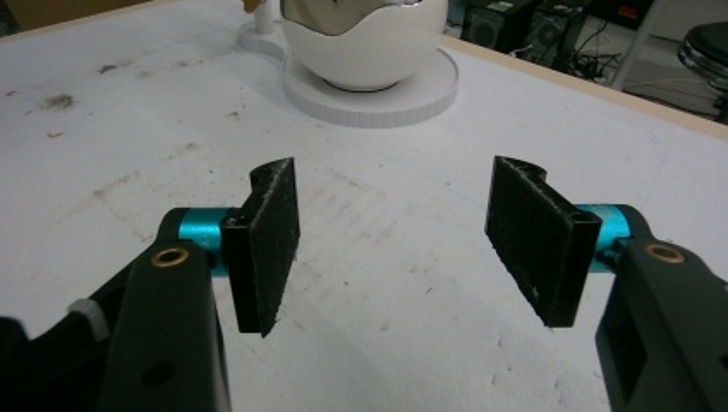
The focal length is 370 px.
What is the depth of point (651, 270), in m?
0.066
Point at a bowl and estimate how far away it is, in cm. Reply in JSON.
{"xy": [368, 57], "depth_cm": 27.5}
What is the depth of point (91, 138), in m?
0.289
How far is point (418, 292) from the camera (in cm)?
19.9
